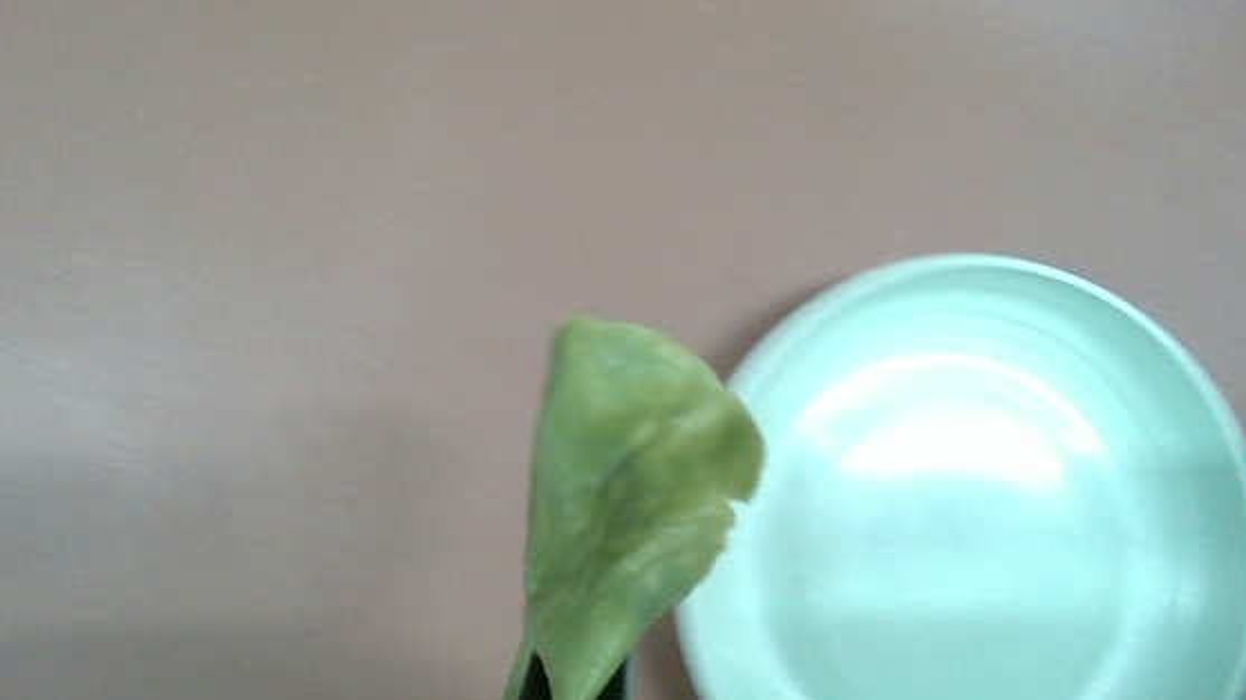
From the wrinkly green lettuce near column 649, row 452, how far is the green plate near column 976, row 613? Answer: 19.4 centimeters
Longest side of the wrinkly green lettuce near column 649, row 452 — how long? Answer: 5.6 centimeters
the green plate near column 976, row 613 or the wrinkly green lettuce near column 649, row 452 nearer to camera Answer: The wrinkly green lettuce
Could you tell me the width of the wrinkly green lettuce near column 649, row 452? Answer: 3.2 centimeters
